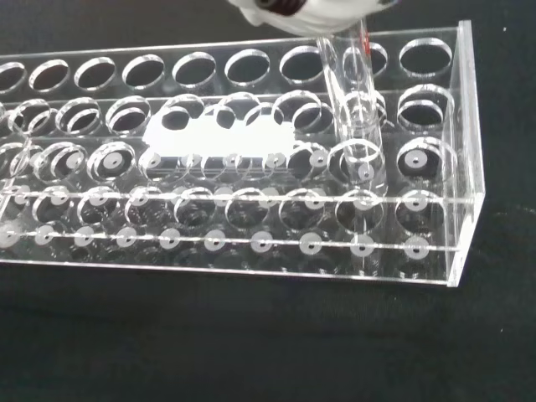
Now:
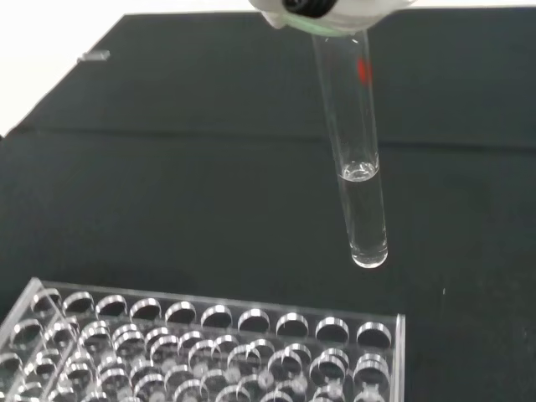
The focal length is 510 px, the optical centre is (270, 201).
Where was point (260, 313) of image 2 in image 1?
[255, 53]
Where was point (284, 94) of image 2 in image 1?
out of view
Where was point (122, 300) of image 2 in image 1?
[64, 65]
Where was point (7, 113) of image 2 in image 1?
out of view
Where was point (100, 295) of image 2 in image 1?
[35, 64]
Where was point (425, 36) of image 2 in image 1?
out of view
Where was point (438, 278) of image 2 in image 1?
[498, 11]
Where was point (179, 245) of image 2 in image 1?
[150, 26]
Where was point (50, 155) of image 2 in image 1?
out of view
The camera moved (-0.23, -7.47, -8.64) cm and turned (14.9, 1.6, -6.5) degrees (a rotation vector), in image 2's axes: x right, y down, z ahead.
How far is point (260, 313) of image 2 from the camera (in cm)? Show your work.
In image 1: (255, 53)
Lens distortion: small
Without the rotation = (255, 53) rotated by (-14.9, -1.6, 6.5) degrees = (250, 188)
Shift in y = 188 - 313 = -125 px
Pixels from centre = 188 - 201 = -13 px
Depth = (focal length · move down - pixels from centre · move ahead) / shift = (510 · (-7.47) - (-13) · (-8.64)) / (-125) = (-3809.7 - 112.32) / (-125) = -3922.02 / (-125) = 31.4 cm
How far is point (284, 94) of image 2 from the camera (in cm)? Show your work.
In image 1: out of view, so can't triangulate
Depth by eye ≈ 62.0 cm
